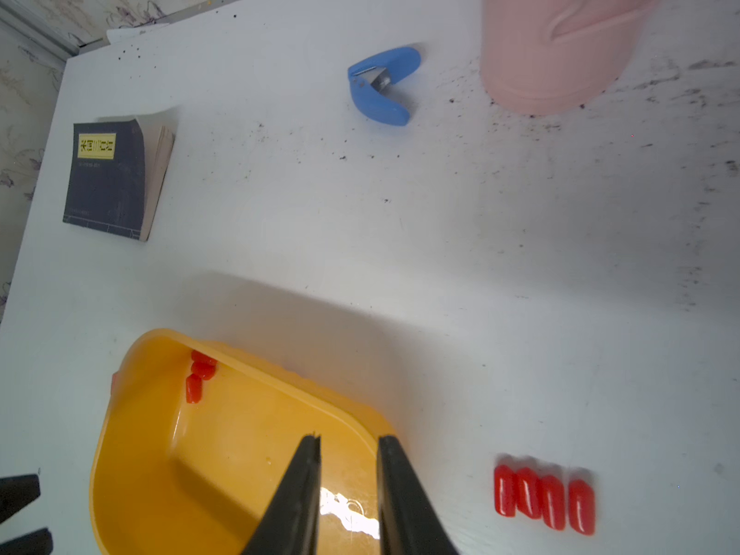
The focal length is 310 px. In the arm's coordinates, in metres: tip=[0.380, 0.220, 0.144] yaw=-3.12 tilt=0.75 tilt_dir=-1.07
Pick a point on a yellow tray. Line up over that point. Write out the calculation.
Yellow tray: pixel (190, 465)
Spot straight below the gripper: (420, 390)
Offset right in the image ≈ -0.209 m
Offset up in the image ≈ -0.074 m
Image right, in the arm's axes = (cos(yaw), sin(yaw)) = (cos(-3.12), sin(-3.12)) = (-1.000, -0.022)
Image up, in the arm's axes = (-sin(yaw), cos(yaw)) = (0.022, -1.000)
Move = offset right · image right + offset up · image up = -0.209 · (-1.000, -0.022) + (-0.074) · (0.022, -1.000) = (0.207, 0.079) m
New position = tip + move = (0.380, 0.220) + (0.207, 0.079) = (0.587, 0.299) m
Distance to move = √(0.207² + 0.079²) = 0.222 m
Lined up before the move (within 0.02 m)? 0.222 ≥ 0.02, so no
